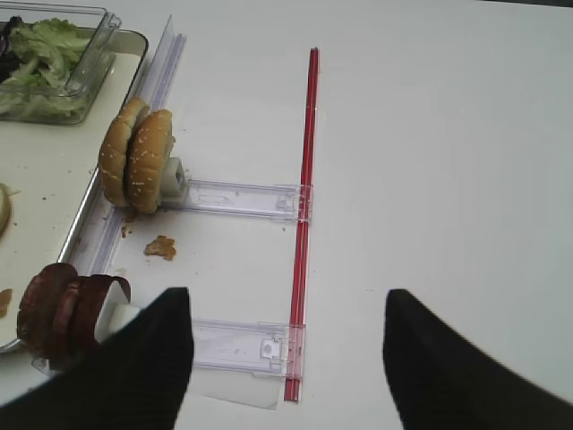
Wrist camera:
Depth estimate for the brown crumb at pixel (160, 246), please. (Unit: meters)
~0.372 m
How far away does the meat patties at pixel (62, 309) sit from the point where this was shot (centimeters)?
~27.8 cm
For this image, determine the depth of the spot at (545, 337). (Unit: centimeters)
~34.3 cm
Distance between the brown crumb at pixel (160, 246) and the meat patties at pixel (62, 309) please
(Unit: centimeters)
~10.4 cm
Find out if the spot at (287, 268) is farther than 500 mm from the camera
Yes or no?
no
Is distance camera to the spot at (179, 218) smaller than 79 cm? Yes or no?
yes
